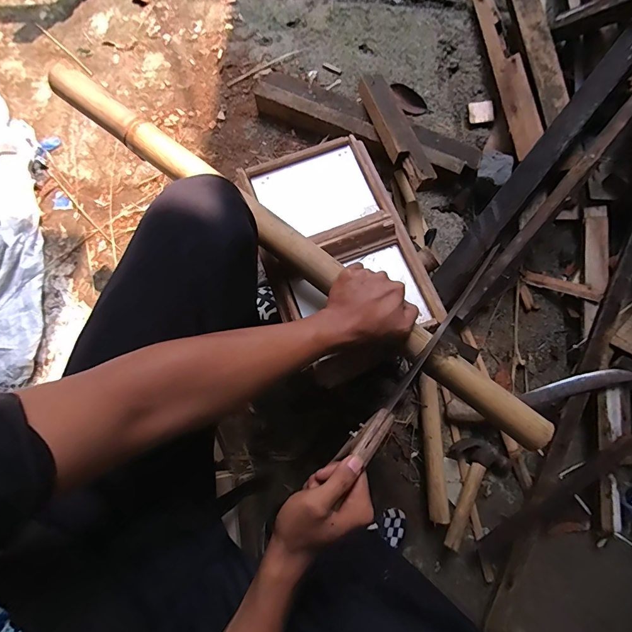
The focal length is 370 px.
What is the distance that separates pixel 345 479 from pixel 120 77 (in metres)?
1.177

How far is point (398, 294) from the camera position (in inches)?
17.82

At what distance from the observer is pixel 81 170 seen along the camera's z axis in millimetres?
955

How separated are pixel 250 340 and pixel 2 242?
0.884 meters

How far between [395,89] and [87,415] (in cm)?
101.1

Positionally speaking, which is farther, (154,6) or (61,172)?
(154,6)

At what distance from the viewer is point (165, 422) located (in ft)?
0.977

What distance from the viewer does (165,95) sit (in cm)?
99.6

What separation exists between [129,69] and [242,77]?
1.045ft

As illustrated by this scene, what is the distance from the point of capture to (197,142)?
3.194 feet

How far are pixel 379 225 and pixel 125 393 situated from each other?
41.0 centimetres

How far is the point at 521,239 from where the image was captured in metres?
0.764

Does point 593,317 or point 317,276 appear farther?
point 593,317

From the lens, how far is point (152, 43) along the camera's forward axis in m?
1.044

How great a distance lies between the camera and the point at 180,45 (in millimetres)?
1035

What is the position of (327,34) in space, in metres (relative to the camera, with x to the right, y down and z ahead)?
(0.032, -0.763, 1.027)

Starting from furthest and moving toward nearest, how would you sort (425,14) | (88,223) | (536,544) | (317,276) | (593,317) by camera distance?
(425,14)
(88,223)
(593,317)
(536,544)
(317,276)

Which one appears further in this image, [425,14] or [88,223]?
[425,14]

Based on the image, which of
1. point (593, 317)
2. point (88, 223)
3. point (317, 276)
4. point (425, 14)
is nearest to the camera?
point (317, 276)

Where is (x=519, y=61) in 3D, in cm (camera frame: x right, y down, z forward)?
(48.0, -60.0, 88.7)

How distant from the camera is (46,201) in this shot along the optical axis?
3.079 feet

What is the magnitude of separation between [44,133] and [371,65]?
2.898 feet

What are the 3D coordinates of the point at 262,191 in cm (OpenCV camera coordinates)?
(-8.9, -20.4, 61.7)
